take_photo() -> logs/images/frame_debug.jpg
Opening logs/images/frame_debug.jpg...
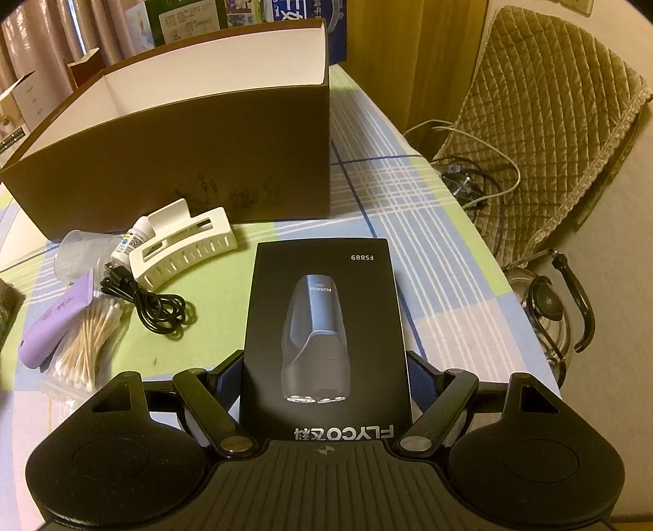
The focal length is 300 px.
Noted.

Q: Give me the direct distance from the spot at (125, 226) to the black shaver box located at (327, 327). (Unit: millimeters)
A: 233 mm
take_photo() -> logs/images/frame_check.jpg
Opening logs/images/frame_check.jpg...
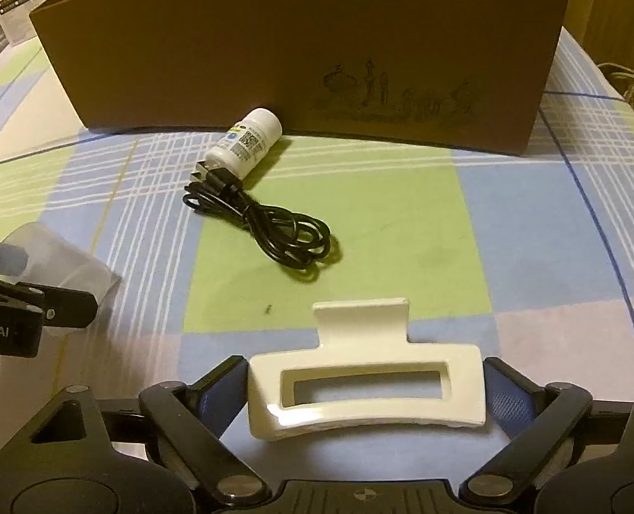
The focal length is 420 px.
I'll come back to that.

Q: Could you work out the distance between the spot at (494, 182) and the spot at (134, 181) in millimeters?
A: 230 mm
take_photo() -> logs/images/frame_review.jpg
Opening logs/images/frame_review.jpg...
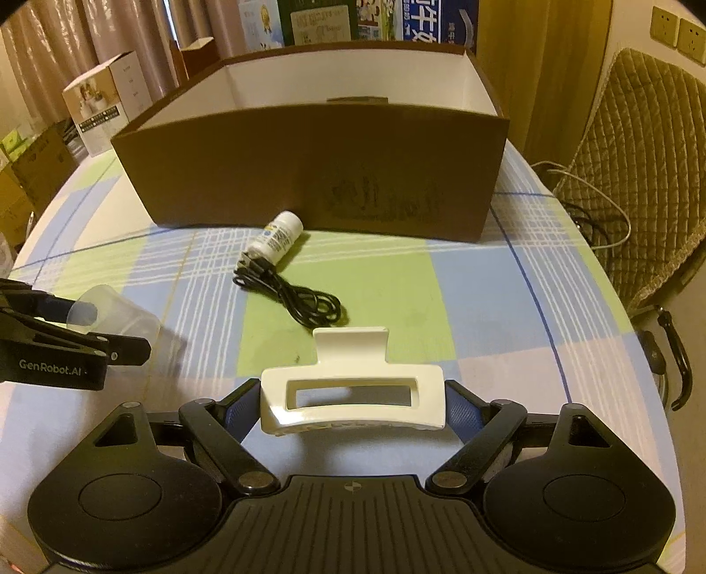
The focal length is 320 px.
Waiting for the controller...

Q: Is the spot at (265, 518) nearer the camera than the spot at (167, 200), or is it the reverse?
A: the spot at (265, 518)
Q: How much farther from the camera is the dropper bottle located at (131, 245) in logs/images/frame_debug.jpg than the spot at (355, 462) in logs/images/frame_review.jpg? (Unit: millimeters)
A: 40 mm
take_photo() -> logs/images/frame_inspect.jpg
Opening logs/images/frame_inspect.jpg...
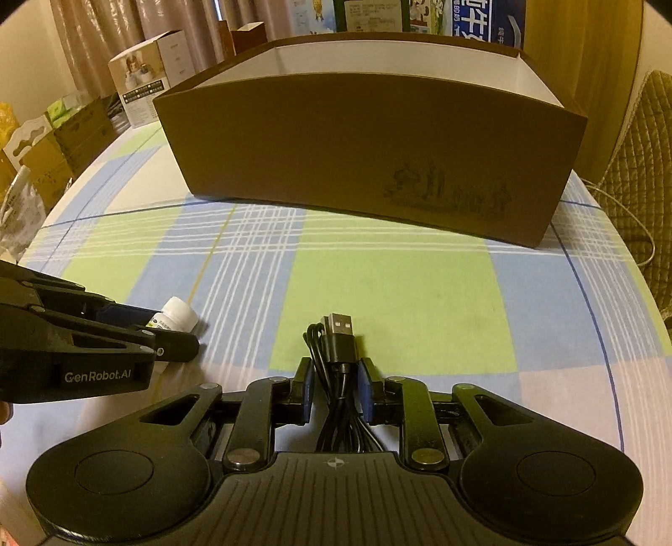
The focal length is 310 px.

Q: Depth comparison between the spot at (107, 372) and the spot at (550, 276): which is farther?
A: the spot at (550, 276)
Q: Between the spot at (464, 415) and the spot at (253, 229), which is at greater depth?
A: the spot at (253, 229)
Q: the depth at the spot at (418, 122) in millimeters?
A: 171 mm
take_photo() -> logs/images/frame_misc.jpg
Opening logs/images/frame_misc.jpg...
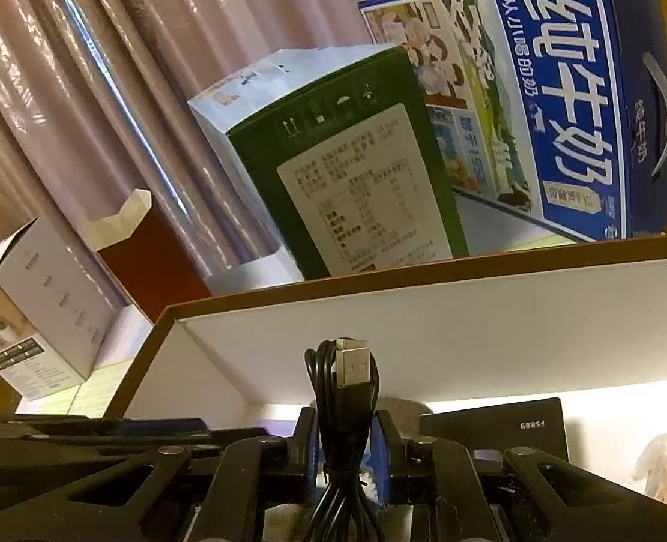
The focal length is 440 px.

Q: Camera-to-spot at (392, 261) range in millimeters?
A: 325 mm
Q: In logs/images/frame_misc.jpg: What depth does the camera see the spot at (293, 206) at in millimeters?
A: 278 mm
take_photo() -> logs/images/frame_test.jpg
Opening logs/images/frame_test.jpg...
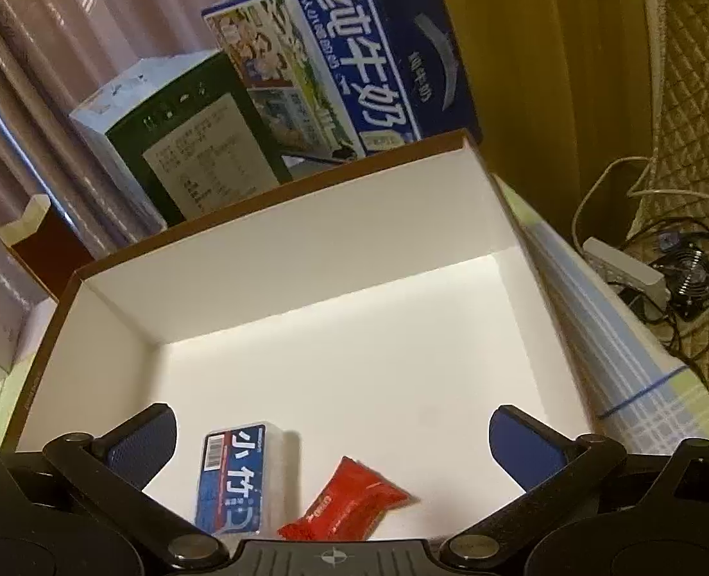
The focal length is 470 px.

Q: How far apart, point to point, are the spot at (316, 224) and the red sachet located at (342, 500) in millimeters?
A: 192 mm
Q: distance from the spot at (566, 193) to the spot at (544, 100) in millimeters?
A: 185 mm
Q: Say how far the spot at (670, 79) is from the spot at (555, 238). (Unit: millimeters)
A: 447 mm
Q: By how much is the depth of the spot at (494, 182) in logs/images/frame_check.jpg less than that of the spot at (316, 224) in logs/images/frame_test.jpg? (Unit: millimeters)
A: 120 mm
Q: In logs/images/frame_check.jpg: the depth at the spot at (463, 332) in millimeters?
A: 180 mm
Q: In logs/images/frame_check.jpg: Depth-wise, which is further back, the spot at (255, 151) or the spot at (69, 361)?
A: the spot at (255, 151)
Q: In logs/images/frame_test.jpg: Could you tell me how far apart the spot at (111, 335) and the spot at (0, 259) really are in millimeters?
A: 1305 mm
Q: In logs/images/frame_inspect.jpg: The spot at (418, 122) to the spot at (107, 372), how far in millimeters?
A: 208 mm
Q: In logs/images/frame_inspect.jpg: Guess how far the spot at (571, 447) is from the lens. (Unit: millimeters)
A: 49 mm
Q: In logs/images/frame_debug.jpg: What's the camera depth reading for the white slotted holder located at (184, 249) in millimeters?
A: 209 mm
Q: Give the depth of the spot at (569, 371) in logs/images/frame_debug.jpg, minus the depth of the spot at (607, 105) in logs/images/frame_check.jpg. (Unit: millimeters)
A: 73 mm
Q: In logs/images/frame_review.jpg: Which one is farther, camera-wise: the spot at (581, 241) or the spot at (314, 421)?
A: the spot at (581, 241)
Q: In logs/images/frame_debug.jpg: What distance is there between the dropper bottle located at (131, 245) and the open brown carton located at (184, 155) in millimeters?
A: 90 mm
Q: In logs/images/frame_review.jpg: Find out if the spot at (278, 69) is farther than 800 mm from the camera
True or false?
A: false
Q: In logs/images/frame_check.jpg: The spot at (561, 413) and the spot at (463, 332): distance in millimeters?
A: 106 mm
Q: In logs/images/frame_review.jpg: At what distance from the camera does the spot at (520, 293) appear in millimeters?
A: 232 mm
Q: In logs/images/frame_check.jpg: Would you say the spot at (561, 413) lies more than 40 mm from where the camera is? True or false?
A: true
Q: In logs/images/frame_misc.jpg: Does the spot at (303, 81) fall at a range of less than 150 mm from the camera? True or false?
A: false
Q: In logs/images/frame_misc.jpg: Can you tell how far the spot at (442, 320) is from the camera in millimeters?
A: 233 mm
